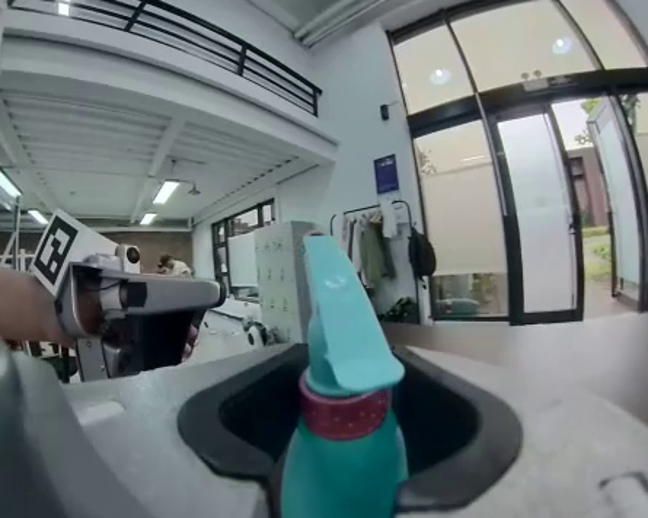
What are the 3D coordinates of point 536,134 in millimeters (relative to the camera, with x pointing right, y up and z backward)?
(2217, 1291, -1473)

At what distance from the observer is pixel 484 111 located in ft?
5.683

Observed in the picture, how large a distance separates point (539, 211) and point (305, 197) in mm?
2993

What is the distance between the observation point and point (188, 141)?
2.289 metres

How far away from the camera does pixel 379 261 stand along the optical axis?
2120 mm

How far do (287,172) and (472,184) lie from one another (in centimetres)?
264.2

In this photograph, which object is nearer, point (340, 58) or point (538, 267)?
point (538, 267)

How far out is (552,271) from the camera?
1568mm

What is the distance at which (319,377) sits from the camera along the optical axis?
74 mm

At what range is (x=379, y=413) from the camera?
0.237ft

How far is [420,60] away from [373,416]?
3.636 metres

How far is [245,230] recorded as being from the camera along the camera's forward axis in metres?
4.771

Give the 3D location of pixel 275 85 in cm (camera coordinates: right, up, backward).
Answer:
(-66.1, 213.7, -227.5)

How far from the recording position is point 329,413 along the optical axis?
0.072 meters

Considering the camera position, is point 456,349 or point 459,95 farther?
point 459,95

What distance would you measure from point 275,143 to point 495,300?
2.976 metres

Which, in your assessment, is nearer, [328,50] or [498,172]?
[498,172]
